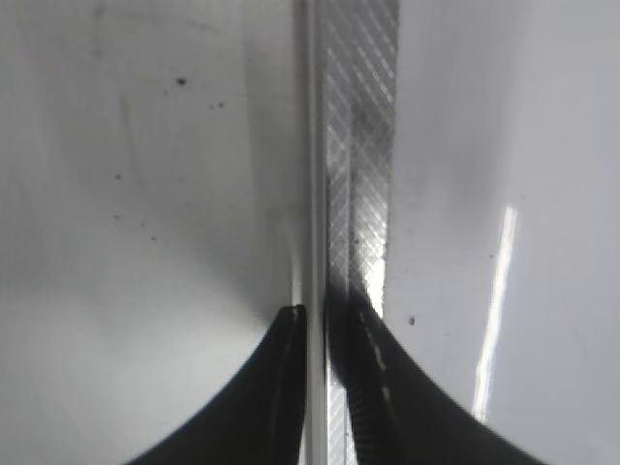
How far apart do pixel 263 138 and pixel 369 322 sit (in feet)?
0.156

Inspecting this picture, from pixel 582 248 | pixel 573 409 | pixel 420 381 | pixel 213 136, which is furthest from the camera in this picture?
pixel 573 409

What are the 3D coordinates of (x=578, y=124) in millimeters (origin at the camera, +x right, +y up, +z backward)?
(67, 23, -120)

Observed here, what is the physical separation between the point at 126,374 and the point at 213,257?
39 mm

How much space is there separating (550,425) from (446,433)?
0.118 m

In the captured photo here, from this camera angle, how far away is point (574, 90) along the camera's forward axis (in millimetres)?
116

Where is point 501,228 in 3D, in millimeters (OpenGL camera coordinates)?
(51, -3, -127)

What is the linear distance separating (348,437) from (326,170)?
75 millimetres

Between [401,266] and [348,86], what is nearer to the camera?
[348,86]

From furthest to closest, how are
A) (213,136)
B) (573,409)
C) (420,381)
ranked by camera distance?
1. (573,409)
2. (213,136)
3. (420,381)

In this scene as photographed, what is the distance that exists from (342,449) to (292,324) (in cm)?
5.1

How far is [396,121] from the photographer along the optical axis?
0.109 meters

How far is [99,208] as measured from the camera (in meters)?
0.106

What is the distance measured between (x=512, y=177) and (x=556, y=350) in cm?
6.2

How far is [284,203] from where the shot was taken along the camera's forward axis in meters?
0.114

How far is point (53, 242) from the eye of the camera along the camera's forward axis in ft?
0.352

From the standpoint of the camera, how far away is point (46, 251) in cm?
10.8

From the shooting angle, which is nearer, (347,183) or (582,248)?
(347,183)

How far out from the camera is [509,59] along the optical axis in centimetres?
11.0

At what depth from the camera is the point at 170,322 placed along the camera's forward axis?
0.120 metres

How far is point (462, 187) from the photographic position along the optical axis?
0.120m

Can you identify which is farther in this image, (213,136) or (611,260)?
(611,260)

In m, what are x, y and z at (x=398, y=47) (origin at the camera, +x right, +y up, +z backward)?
(0.019, 0.036, -0.103)
